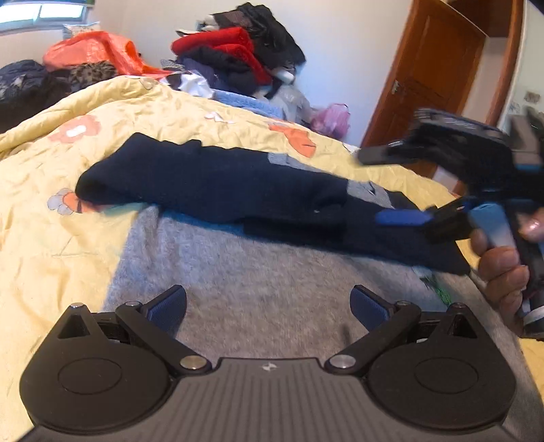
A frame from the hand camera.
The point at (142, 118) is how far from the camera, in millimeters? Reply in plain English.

It's 355 millimeters away.

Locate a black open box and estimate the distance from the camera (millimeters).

I can't see the black open box here.

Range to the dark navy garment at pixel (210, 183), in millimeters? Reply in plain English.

Around 230 millimeters.

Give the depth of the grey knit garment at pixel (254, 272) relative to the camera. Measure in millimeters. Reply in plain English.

Estimated at 179 millimeters.

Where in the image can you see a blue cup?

I can't spot any blue cup.

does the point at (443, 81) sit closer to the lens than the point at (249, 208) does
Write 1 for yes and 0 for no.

0

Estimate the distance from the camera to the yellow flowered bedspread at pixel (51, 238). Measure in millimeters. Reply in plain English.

I'd estimate 136 millimeters.

